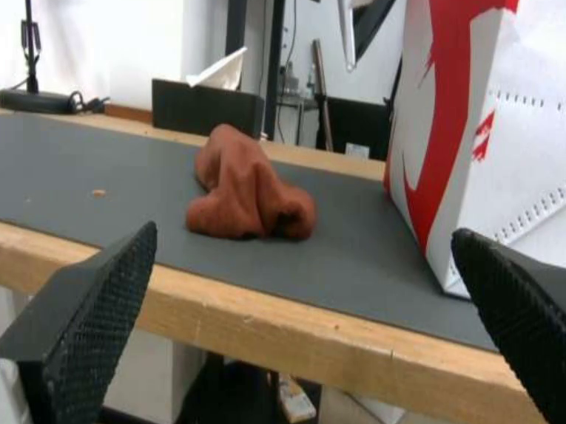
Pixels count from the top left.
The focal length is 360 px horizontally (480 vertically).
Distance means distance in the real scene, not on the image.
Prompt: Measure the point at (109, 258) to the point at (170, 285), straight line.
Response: 0.120 meters

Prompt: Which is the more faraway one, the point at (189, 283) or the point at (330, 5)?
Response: the point at (330, 5)

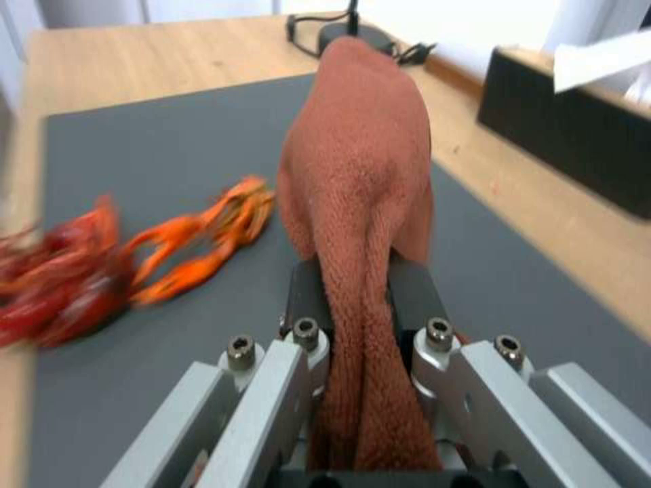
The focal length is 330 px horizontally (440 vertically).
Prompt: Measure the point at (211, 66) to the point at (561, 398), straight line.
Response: 0.564 meters

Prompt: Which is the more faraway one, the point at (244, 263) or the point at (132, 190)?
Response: the point at (132, 190)

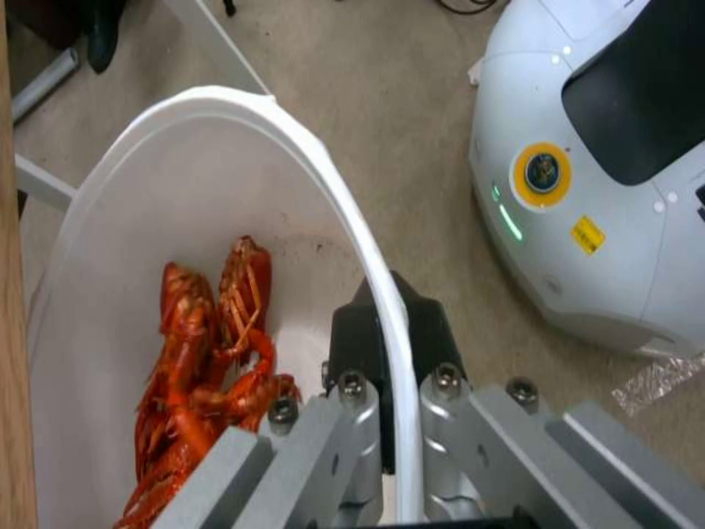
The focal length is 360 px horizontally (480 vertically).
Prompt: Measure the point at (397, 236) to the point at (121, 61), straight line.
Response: 1.159 meters

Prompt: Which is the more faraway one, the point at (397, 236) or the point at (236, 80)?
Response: the point at (236, 80)

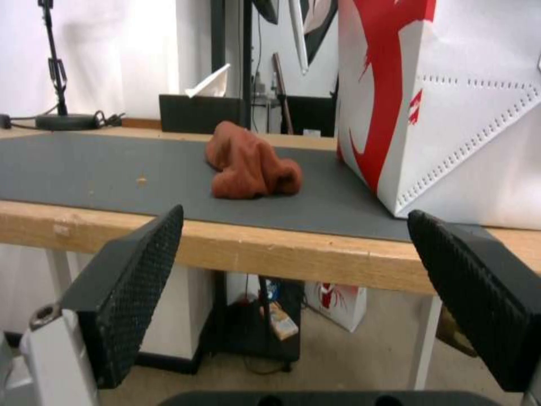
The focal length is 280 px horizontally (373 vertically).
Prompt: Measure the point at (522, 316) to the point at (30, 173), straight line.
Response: 0.486 meters

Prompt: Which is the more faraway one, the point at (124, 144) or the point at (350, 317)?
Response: the point at (350, 317)

